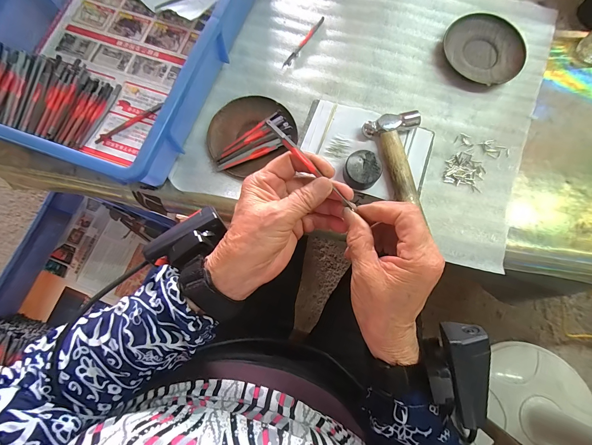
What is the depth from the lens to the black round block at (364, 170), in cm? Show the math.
Edge pixels: (362, 149), (362, 190)
Physical size across the view: about 4.3 cm
Size in pixels = 190 - 149 = 41 px
Focal length: about 280 px
Depth = focal length * physical size / size in pixels = 280 * 4.3 / 41 = 29.4 cm
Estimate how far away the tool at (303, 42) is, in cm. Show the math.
Edge pixels: (324, 17), (283, 68)
Physical size across the view: about 9.6 cm
Size in pixels = sqrt((324 - 283)^2 + (68 - 17)^2) = 65 px
Depth = focal length * physical size / size in pixels = 280 * 9.6 / 65 = 41.4 cm
